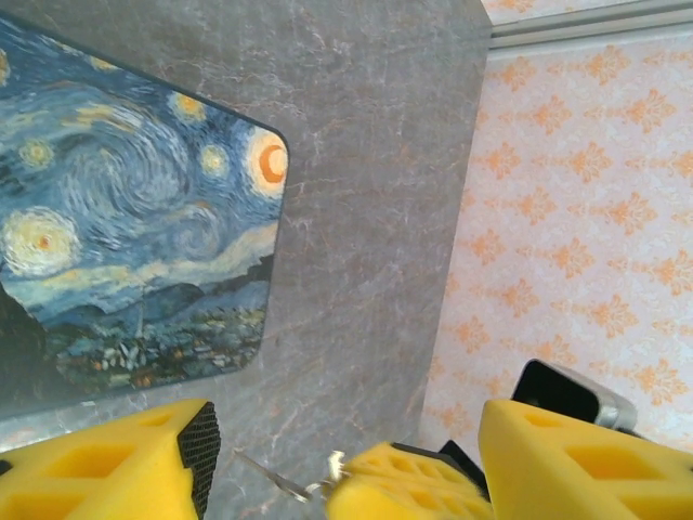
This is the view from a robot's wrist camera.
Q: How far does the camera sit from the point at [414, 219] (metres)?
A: Around 0.532 metres.
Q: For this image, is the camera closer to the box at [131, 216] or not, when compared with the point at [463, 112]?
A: Yes.
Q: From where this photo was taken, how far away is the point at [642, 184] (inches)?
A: Around 22.5 inches.
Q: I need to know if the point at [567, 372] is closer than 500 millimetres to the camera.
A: Yes.
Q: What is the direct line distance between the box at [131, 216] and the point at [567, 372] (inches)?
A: Around 7.7 inches.
